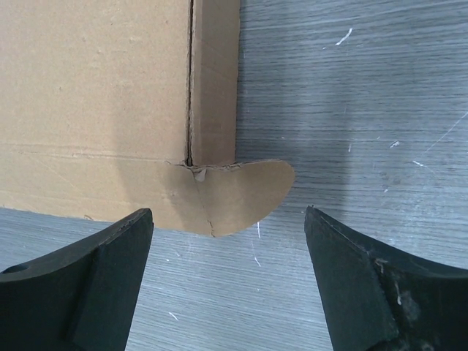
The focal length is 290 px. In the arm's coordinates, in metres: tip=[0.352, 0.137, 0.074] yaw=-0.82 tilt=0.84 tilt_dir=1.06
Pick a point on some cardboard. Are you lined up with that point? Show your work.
Cardboard: pixel (118, 93)
Going straight down, the gripper lands at: (229, 211)
Error right in the picture ≈ -0.060 m
Error up in the picture ≈ 0.064 m
Picture right, in the arm's axes = (cos(yaw), sin(yaw)) = (cos(-0.82), sin(-0.82)) = (0.682, -0.731)
Picture up, in the arm's axes = (-sin(yaw), cos(yaw)) = (0.731, 0.682)
Move = error right × picture right + error up × picture up = -0.060 × (0.682, -0.731) + 0.064 × (0.731, 0.682) = (0.006, 0.088) m
New position = tip + move = (0.352, 0.137) + (0.006, 0.088) = (0.358, 0.225) m
Length of the move = √(0.006² + 0.088²) = 0.088 m
Lined up (within 0.02 m)? 0.088 ≥ 0.02, so no
